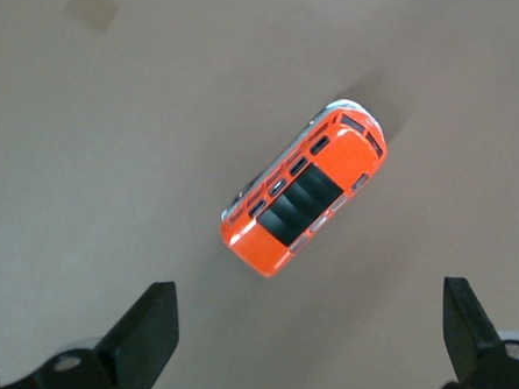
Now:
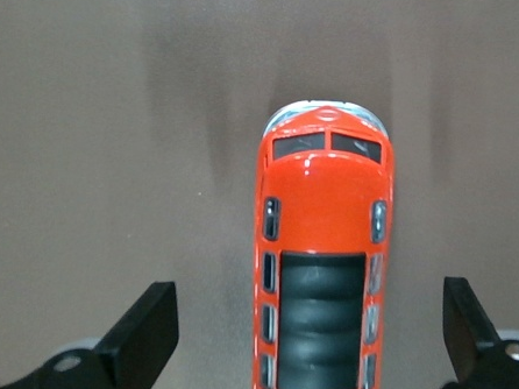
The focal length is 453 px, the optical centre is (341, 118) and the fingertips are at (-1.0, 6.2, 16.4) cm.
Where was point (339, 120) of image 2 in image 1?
[372, 127]
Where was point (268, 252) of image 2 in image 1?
[305, 157]
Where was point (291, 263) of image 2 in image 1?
[311, 170]
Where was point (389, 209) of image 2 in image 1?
[367, 180]
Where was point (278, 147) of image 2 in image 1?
[343, 118]
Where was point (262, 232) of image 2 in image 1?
[310, 147]
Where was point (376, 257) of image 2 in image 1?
[345, 196]
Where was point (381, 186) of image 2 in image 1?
[371, 168]
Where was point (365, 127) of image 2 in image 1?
[380, 139]
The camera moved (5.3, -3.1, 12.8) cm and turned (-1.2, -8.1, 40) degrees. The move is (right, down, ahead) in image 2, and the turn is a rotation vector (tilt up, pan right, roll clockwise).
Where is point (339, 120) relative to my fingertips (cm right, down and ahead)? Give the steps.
Match in image 1: (372, 127)
Lens distortion: small
With the camera's turn undone = (372, 127) rotated by (1.2, 8.1, -40) degrees = (428, 74)
Disparity in x = 428 - 339 = 89 px
Pixels from centre = 428 - 341 = 87 px
Depth = (focal length * move right - pixels from centre * move ahead) / disparity = (453 * 5.3 - 87 * 12.8) / 89 = (2400.9 - 1113.6) / 89 = 1287.3 / 89 = 14.5 cm
Right of the camera = (x - centre x) * depth / focal length = (339 - 341) * 14.5 / 453 = -0.1 cm
Down from the camera = (y - centre y) * depth / focal length = (120 - 118) * 14.5 / 453 = 0.1 cm
From the fingertips = (right, down, depth) - fingertips = (-0.1, 0.1, 14.5) - (-1.0, 6.2, 16.4) = (0.9, -6.1, -1.9) cm
Between the fingers? no
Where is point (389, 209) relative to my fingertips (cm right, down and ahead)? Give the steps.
Match in image 1: (367, 180)
Lens distortion: small
With the camera's turn undone = (367, 180) rotated by (1.2, 8.1, -40) degrees = (459, 119)
Disparity in y = 119 - 209 = -90 px
Pixels from centre = 119 - 118 = 1 px
Depth = (focal length * move down - pixels from centre * move ahead) / disparity = (453 * (-3.1) - 1 * 12.8) / (-90) = (-1404.3 - 12.8) / (-90) = -1417.1 / (-90) = 15.7 cm
Right of the camera = (x - centre x) * depth / focal length = (389 - 341) * 15.7 / 453 = 1.7 cm
Down from the camera = (y - centre y) * depth / focal length = (209 - 118) * 15.7 / 453 = 3.2 cm
From the fingertips = (right, down, depth) - fingertips = (1.7, 3.2, 15.7) - (-1.0, 6.2, 16.4) = (2.7, -3.0, -0.7) cm
Between the fingers? no
